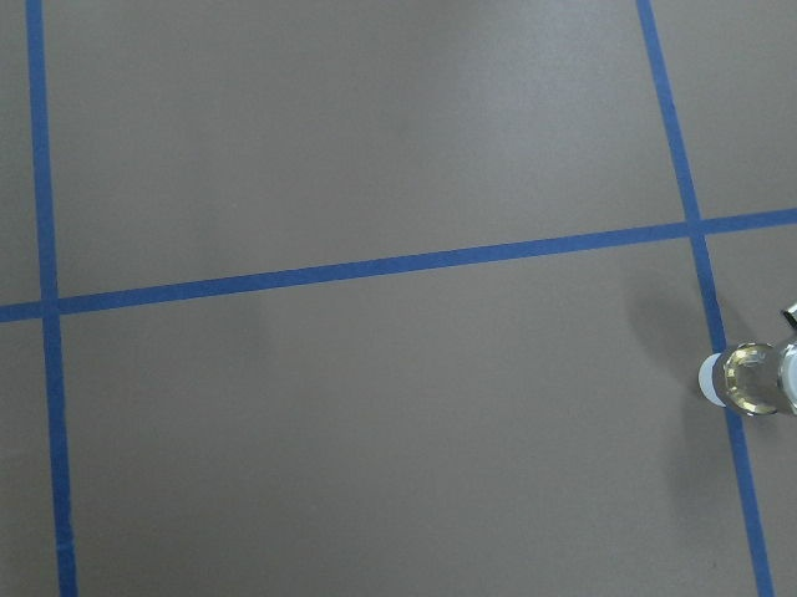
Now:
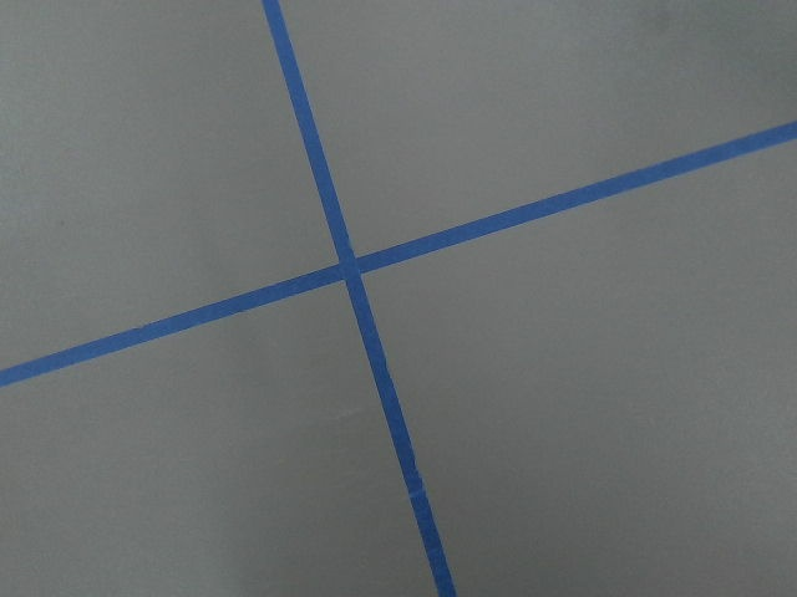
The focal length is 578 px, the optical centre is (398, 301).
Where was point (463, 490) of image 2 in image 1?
[113, 551]
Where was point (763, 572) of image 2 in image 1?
out of view
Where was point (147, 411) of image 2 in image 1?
out of view
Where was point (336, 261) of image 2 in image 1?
[39, 298]
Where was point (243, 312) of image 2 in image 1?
out of view
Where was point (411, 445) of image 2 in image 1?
[70, 497]
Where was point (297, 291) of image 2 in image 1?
out of view
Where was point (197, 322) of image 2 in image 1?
out of view
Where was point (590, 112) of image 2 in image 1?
[318, 201]
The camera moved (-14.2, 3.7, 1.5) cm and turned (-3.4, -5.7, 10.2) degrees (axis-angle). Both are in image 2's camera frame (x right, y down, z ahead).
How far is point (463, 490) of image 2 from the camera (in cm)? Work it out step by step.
Same point in image 1: (113, 551)
Lens distortion: small
Without the rotation = (113, 551) rotated by (3.4, 5.7, -10.2) degrees = (229, 541)
Parallax in x = 229 - 463 = -234 px
Pixels from centre = 229 - 398 = -169 px
Depth = (focal length * move right - pixels from centre * move ahead) / parallax = (578 * (-14.2) - (-169) * 1.5) / (-234) = (-8207.6 - (-253.5)) / (-234) = -7954.1 / (-234) = 34.0 cm
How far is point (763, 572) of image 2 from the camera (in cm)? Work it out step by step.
Same point in image 1: out of view, so can't triangulate
Depth ≈ 32.6 cm
